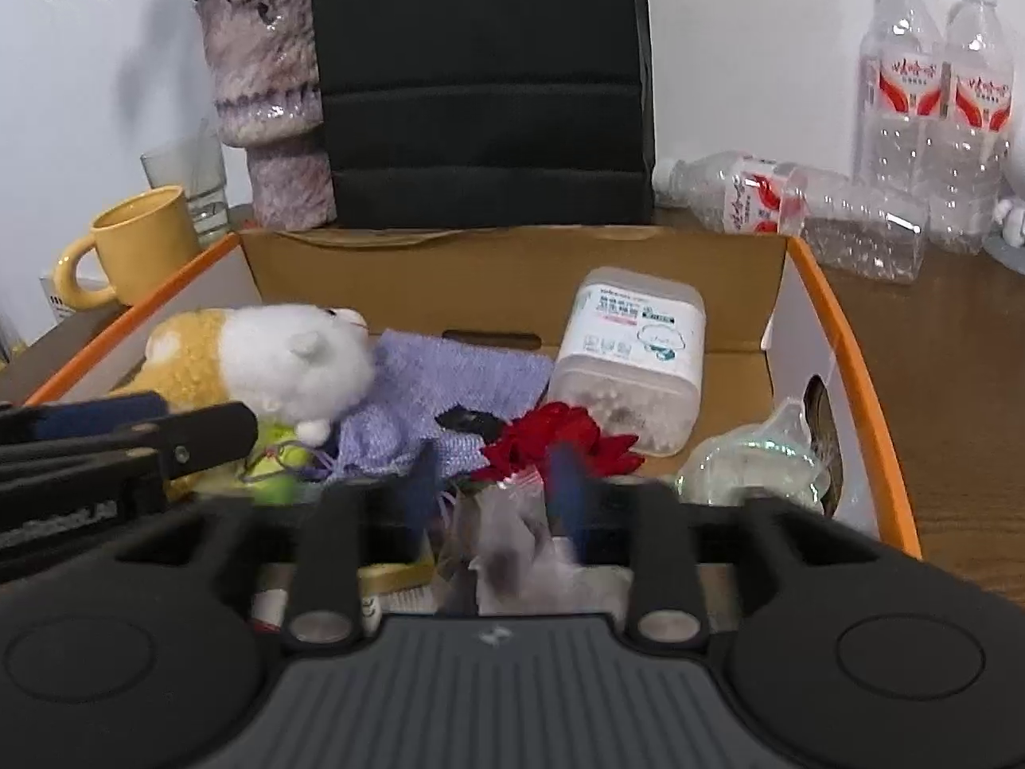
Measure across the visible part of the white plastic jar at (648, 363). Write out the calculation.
True span: about 6.1 cm
Opposite edges: (563, 338), (702, 379)
Span in the image = sqrt((702 - 563)^2 + (379 - 338)^2) = 145 px
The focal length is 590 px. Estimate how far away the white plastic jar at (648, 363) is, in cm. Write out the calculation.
Distance from the camera = focal length * true span / span in the image = 590 * 6.1 / 145 = 24.8 cm
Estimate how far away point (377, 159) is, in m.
0.454
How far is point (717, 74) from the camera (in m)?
0.442
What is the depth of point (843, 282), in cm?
36.2
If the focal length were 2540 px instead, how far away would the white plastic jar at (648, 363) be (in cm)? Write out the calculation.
Distance from the camera = focal length * true span / span in the image = 2540 * 6.1 / 145 = 106.9 cm
